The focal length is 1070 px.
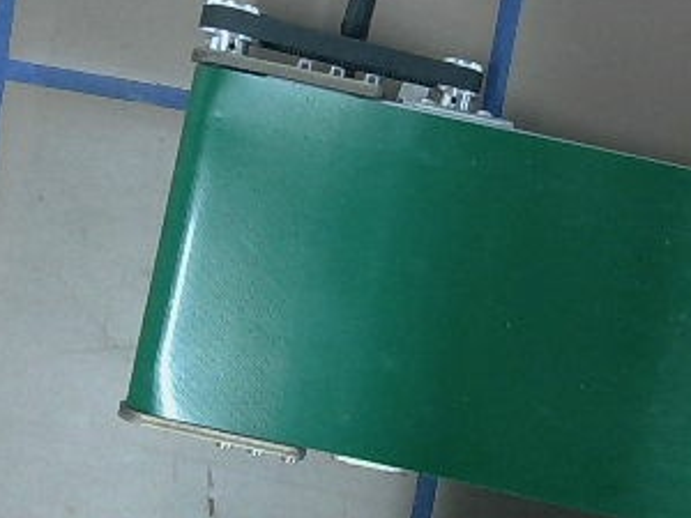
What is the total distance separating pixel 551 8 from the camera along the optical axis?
0.506 metres

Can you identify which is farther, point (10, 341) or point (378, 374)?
point (10, 341)

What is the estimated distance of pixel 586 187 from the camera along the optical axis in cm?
43.9

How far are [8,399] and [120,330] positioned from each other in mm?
65

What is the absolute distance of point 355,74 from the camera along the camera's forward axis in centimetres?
47.1

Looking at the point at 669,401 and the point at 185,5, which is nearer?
the point at 669,401

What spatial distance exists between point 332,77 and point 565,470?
19.0cm

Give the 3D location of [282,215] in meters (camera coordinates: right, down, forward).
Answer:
(-0.026, -0.018, 0.443)

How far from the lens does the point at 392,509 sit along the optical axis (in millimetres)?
521

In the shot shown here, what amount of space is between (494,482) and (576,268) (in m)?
0.096

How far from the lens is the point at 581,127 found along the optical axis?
0.508 meters

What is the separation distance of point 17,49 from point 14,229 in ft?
0.283

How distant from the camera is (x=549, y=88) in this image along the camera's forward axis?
508mm

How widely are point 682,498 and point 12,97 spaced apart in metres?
0.357

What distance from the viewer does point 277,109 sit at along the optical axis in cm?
44.2

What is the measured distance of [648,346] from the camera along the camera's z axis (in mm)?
440

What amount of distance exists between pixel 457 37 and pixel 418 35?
0.019 meters

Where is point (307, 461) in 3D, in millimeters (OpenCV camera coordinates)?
(-18, 99, 521)

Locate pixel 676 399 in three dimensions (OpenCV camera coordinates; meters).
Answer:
(0.137, 0.058, 0.440)

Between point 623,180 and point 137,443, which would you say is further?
point 137,443

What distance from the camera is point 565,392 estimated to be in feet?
1.450
